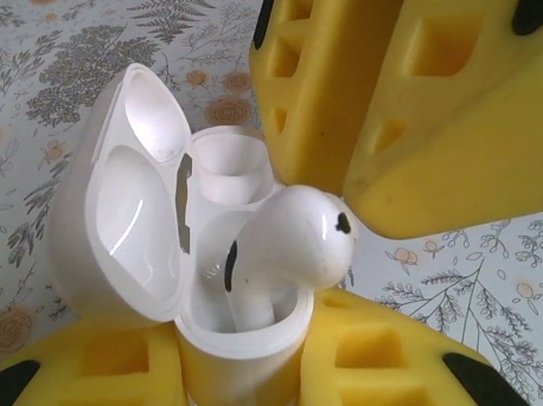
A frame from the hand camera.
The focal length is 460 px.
<question>How much jaw opening does the white earbud at [296, 242] require, in cm? Return JSON.</question>
<answer>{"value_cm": 1.3}</answer>
<question>What is the depth value of the white earbud at [296, 242], in cm? Return JSON.</question>
<answer>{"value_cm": 6.1}</answer>
<question>From this vantage point, how far off is the charging case at [152, 204], in cm? Return JSON.</question>
<answer>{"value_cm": 7.6}</answer>
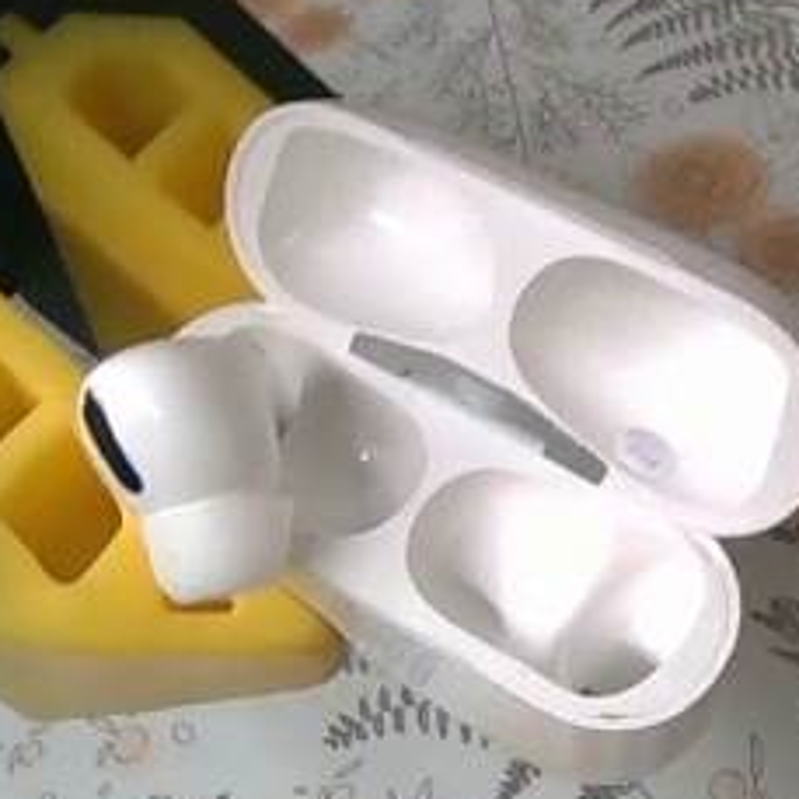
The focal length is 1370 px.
<question>How much jaw opening does the earbud at [176, 416] require, in cm? Return JSON.</question>
<answer>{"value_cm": 1.4}</answer>
<question>What is the depth value of the case at [539, 399], in cm? Return JSON.</question>
<answer>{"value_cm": 12.2}</answer>
<question>From this vantage point, how far off is the earbud at [176, 416], in cm? Return JSON.</question>
<answer>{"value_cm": 11.4}</answer>
